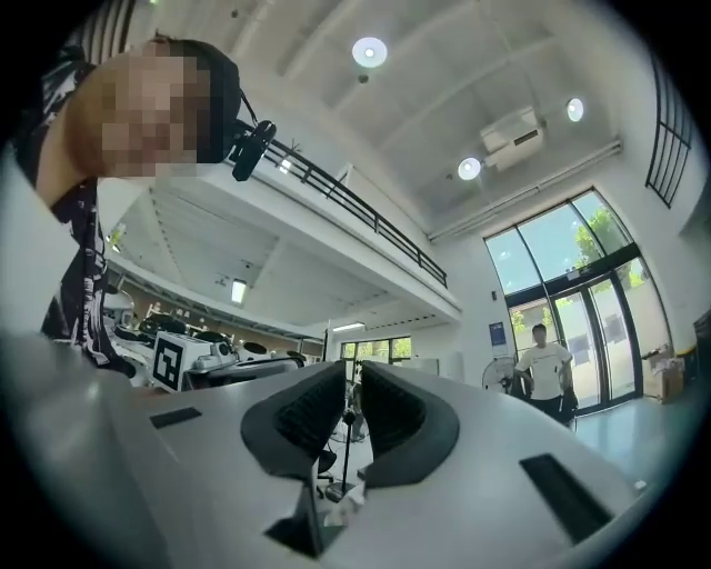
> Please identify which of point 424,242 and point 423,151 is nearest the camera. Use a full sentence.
Point 424,242 and point 423,151 differ in depth, and the closer of them is point 423,151.
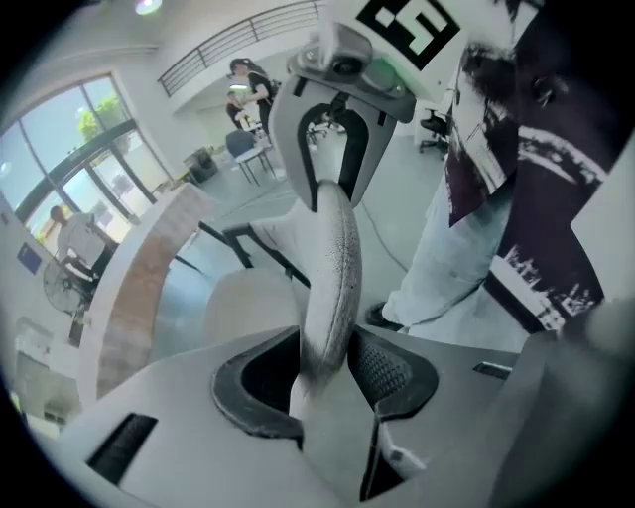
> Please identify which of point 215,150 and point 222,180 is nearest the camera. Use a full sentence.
Point 215,150 and point 222,180 differ in depth, and the closer of them is point 222,180.
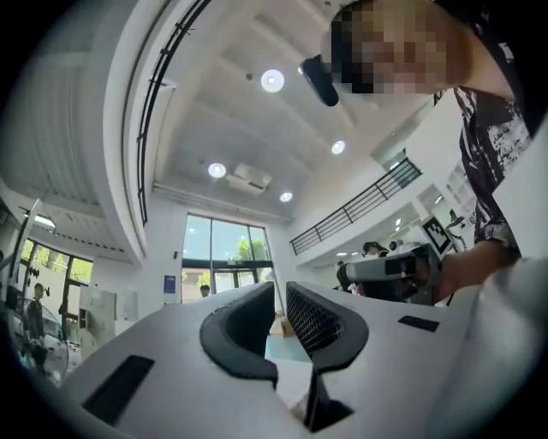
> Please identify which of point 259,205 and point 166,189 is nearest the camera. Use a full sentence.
Point 259,205 and point 166,189 differ in depth, and the closer of them is point 166,189.
